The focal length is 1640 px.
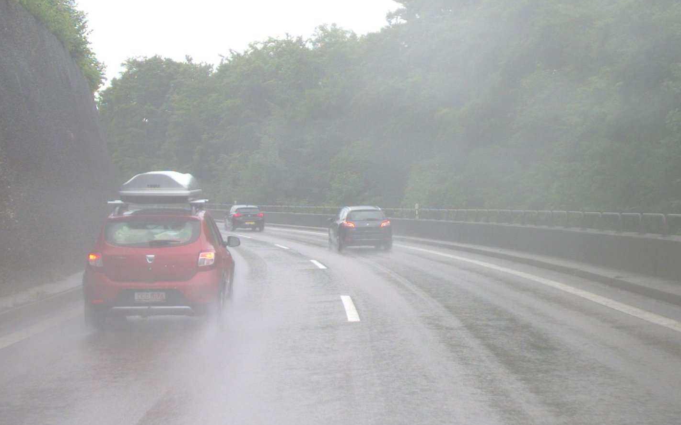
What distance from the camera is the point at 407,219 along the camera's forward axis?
52.6 metres

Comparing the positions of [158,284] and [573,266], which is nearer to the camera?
[158,284]

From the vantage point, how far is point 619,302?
2513 centimetres

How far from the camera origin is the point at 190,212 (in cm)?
1944

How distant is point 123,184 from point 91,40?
1343 inches

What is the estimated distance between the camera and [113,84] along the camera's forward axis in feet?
227

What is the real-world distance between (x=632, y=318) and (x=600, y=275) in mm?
9889

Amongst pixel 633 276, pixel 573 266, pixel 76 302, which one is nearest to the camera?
pixel 76 302

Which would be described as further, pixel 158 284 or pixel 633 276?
pixel 633 276

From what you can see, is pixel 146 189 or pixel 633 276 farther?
pixel 633 276

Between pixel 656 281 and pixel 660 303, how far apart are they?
112 inches

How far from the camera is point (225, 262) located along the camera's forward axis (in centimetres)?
1890

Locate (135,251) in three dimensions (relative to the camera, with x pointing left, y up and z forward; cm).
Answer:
(235, -44, 1882)

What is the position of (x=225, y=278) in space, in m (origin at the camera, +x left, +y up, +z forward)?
(1.33, -0.75, 18.87)

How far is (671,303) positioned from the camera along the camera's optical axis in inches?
977

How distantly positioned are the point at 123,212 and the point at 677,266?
503 inches

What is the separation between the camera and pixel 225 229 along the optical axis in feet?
66.5

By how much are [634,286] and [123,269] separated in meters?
12.3

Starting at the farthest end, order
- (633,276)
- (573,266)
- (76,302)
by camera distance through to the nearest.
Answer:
(573,266) > (633,276) > (76,302)

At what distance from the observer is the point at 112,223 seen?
19023 millimetres

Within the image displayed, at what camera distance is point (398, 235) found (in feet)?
172

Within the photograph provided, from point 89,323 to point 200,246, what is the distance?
5.06ft

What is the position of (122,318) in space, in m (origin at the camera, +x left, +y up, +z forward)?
(2.49, -1.20, 18.74)
